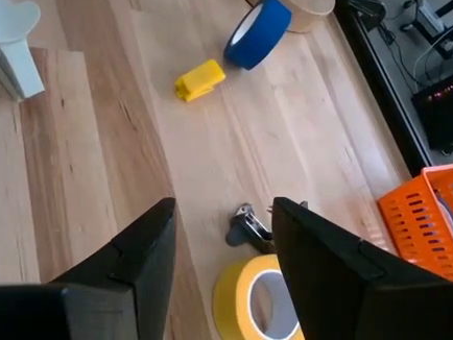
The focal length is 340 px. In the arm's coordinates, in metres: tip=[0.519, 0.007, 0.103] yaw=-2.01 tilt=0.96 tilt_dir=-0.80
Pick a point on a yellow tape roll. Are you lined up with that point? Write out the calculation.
Yellow tape roll: at (234, 319)
Going straight down, the gripper lands at: (131, 268)
Offset right in the picture ≈ 0.058 m
Offset up in the picture ≈ -0.026 m
Picture right, in the arm's axes = (cos(yaw), sin(yaw)) = (cos(-2.01), sin(-2.01)) = (-0.425, -0.905)
Picture up, in the arm's axes = (-sin(yaw), cos(yaw)) = (0.905, -0.425)
Move = offset right · picture right + offset up · picture up = 0.058 · (-0.425, -0.905) + (-0.026) · (0.905, -0.425) = (-0.048, -0.041) m
Target = tip + move = (0.519, 0.007) + (-0.048, -0.041) = (0.471, -0.034) m
Length of the move = √((-0.048)² + (-0.041)²) = 0.063 m
Lined up (within 0.02 m)? 0.063 ≥ 0.02, so no
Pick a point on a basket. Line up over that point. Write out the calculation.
Basket: at (447, 229)
Going straight down, the gripper lands at: (131, 268)
Offset right in the picture ≈ 0.259 m
Offset up in the picture ≈ 0.048 m
Picture right, in the arm's axes = (cos(yaw), sin(yaw)) = (cos(-2.01), sin(-2.01)) = (-0.425, -0.905)
Picture up, in the arm's axes = (-sin(yaw), cos(yaw)) = (0.905, -0.425)
Move = offset right · picture right + offset up · picture up = 0.259 · (-0.425, -0.905) + 0.048 · (0.905, -0.425) = (-0.067, -0.255) m
Target = tip + move = (0.519, 0.007) + (-0.067, -0.255) = (0.452, -0.248) m
Length of the move = √((-0.067)² + (-0.255)²) = 0.264 m
Lined up already (within 0.02 m)? 0.264 ≥ 0.02, so no
